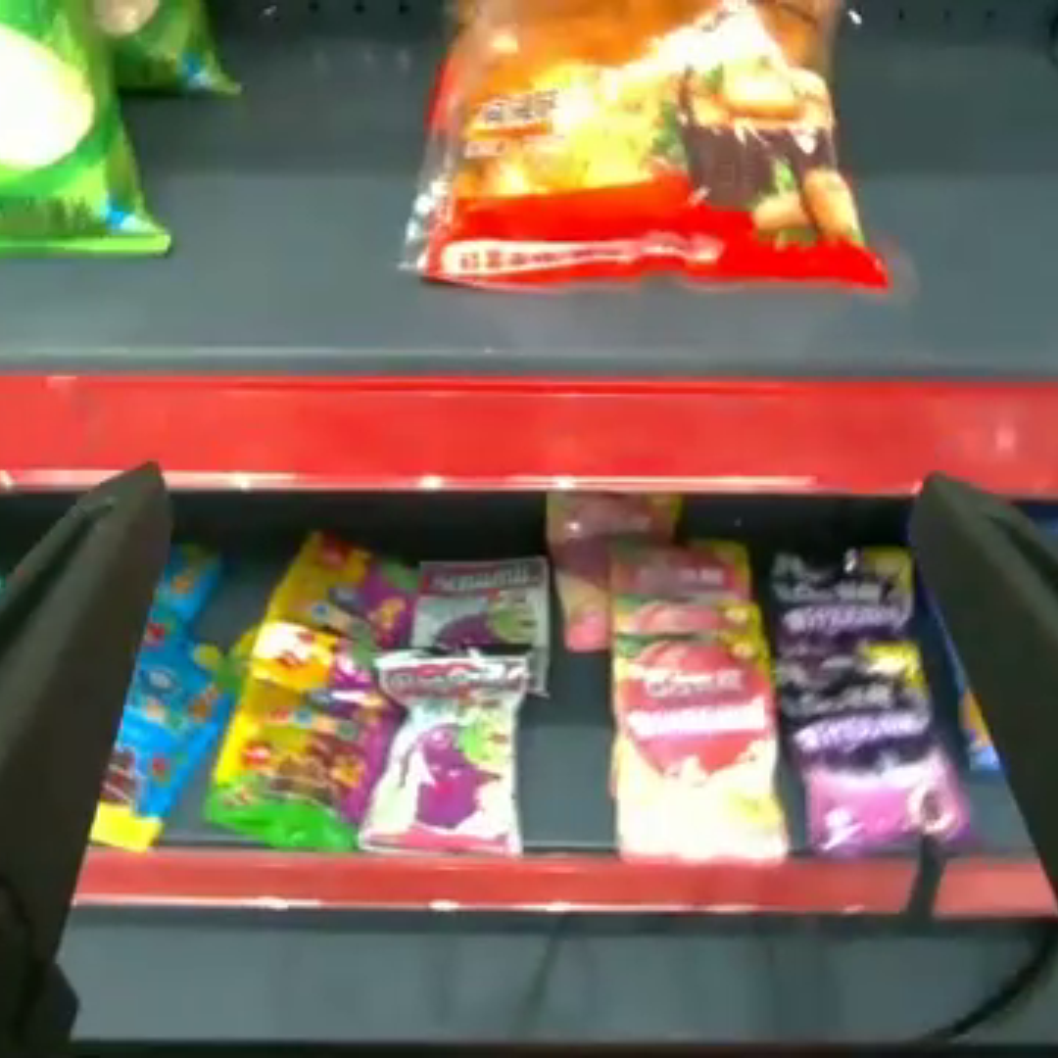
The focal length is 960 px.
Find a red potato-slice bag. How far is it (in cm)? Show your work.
Location: (653, 148)
Opposite edges: (427, 144), (836, 144)
Span in pixels = 836 - 427 = 409 px
Actual span ~ 15.3 cm
Distance from the camera = focal length * actual span / span in pixels = 960 * 15.3 / 409 = 35.9 cm
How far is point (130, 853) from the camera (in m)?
0.629
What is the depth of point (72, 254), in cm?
37.8
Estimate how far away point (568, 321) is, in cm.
34.7
